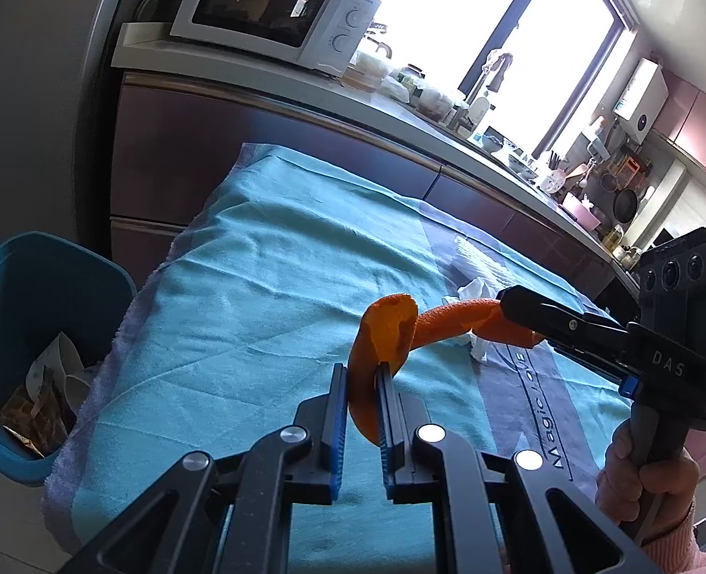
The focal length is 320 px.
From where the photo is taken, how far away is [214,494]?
62 millimetres

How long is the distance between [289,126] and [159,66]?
28.9 centimetres

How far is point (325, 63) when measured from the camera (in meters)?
0.642

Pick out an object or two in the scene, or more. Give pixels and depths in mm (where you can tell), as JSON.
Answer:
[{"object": "cloth", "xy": [263, 289], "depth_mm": 213}, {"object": "peel", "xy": [439, 320], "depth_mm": 141}, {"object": "bin", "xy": [19, 330]}]

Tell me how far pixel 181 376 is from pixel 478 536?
150mm

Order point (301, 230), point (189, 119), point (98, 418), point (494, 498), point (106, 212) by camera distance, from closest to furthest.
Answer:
point (494, 498), point (98, 418), point (301, 230), point (189, 119), point (106, 212)

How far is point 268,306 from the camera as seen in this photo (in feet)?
0.672

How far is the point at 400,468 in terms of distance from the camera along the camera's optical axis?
69 mm

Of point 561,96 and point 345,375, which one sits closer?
point 345,375

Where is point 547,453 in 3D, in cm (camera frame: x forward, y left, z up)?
(21.7, -17.3, -14.8)

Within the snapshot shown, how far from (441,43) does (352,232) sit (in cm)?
127.9

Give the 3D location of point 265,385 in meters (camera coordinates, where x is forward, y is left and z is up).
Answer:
(0.165, 0.048, -0.054)

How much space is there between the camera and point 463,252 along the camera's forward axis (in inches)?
14.59

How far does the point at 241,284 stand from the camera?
0.206 metres

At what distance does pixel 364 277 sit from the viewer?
28.0cm

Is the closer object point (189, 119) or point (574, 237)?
point (189, 119)

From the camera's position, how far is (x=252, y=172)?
31.8 centimetres

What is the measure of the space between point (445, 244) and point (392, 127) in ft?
1.158
